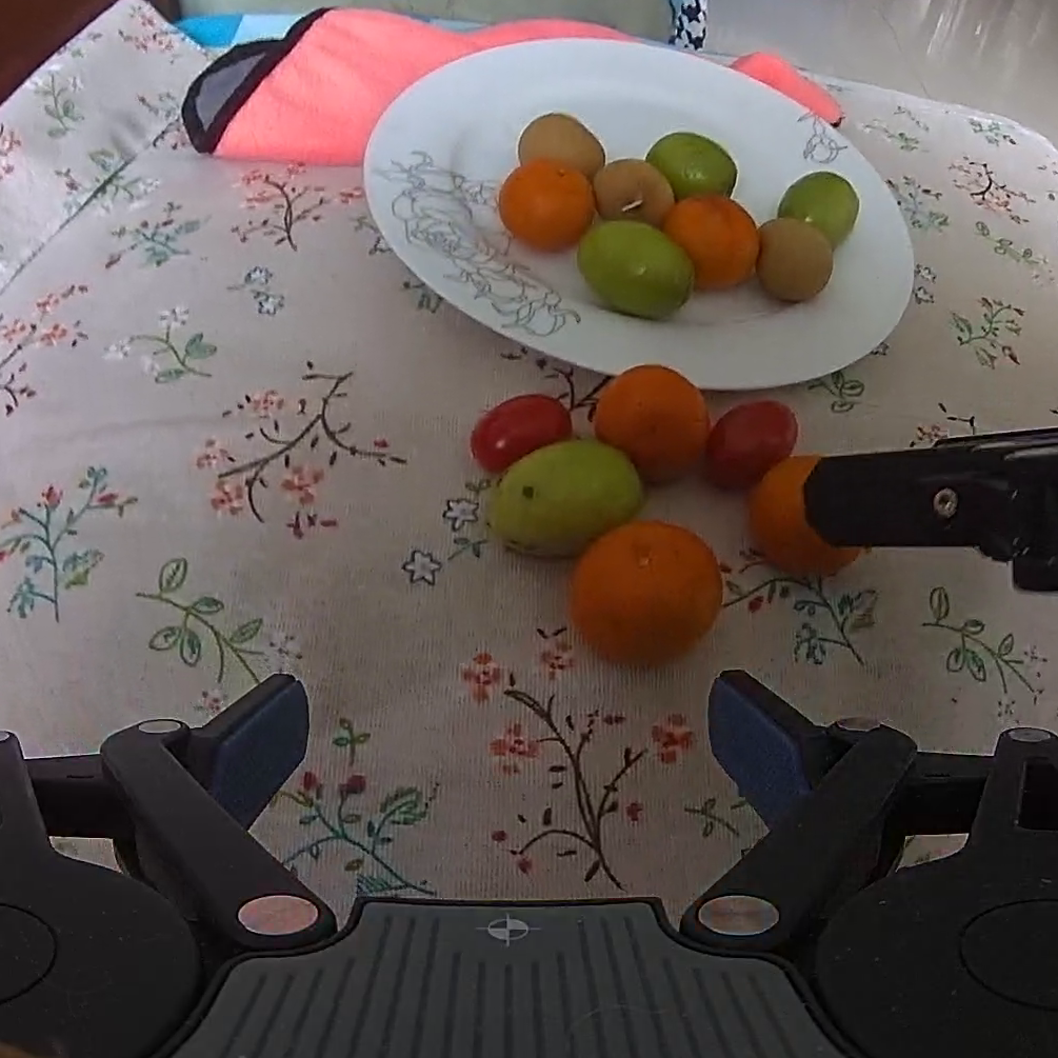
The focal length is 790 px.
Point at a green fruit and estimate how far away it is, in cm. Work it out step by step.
Pixel: (641, 275)
Edge pixels: (592, 227), (676, 310)
Size in pixels = √((676 − 592)² + (310 − 227)²) = 118 px
Physical size ≈ 3.5 cm
Depth = focal length × physical size / size in pixels = 790 × 3.5 / 118 = 23.4 cm
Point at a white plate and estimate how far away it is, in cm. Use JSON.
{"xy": [442, 152], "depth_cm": 26.7}
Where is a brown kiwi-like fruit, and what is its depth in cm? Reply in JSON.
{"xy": [629, 190], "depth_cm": 23.9}
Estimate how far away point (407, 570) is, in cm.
19.1
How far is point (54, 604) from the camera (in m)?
0.178
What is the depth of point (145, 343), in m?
0.227
